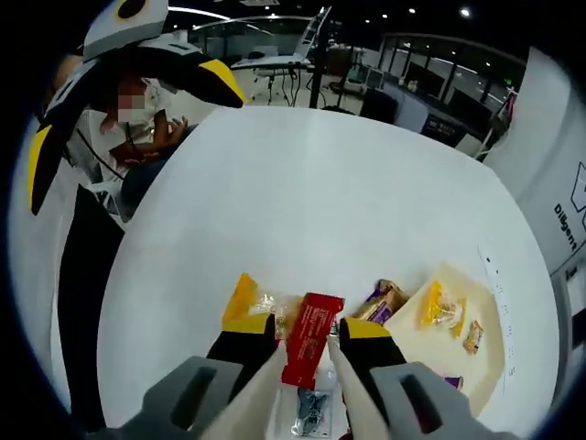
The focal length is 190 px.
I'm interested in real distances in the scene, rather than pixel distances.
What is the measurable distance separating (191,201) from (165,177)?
3.85 inches

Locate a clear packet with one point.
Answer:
(307, 412)

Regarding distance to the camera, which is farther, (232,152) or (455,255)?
(232,152)

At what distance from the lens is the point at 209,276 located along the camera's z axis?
0.177 m

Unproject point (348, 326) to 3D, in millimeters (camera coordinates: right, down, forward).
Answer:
(23, 51, 90)

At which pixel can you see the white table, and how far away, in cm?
(321, 184), 27.9 cm

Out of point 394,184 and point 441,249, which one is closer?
point 441,249

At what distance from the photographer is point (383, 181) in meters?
0.306

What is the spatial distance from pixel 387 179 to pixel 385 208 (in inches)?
3.12

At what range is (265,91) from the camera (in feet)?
9.086

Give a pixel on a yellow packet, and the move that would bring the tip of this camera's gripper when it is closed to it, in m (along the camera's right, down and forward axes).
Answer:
[246,298], offset (-0.061, 0.004, 0.024)

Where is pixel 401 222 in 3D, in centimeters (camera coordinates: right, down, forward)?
(13.9, -0.9, 25.4)

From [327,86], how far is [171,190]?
441.8 centimetres

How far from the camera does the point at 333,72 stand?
3153mm

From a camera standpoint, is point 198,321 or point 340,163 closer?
point 198,321

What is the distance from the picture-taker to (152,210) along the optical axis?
215 millimetres

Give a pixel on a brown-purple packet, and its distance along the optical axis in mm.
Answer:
(376, 303), 164 mm

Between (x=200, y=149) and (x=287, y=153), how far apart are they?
0.171 meters

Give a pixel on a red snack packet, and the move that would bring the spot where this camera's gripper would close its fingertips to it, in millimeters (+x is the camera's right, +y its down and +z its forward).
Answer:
(312, 335), offset (-5, 29, 7)

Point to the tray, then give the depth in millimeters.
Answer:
(412, 339), 152 millimeters

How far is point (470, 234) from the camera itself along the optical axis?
265mm

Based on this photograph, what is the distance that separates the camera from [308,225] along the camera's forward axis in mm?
231

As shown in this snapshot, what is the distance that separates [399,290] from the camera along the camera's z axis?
0.601 feet
